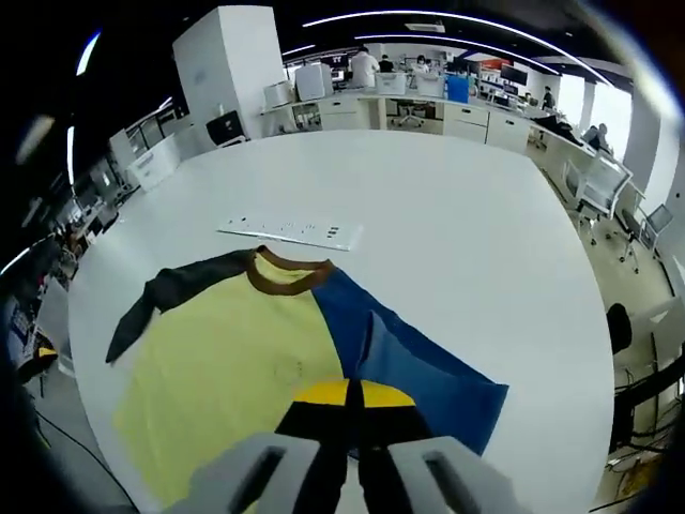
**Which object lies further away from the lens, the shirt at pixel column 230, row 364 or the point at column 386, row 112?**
the point at column 386, row 112

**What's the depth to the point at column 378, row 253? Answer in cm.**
roughly 30.7 centimetres

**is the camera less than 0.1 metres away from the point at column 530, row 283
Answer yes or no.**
no

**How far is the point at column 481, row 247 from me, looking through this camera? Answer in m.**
roughly 0.293 metres

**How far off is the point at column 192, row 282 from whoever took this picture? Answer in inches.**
roughly 12.1 inches

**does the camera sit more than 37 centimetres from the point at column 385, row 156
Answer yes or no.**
yes

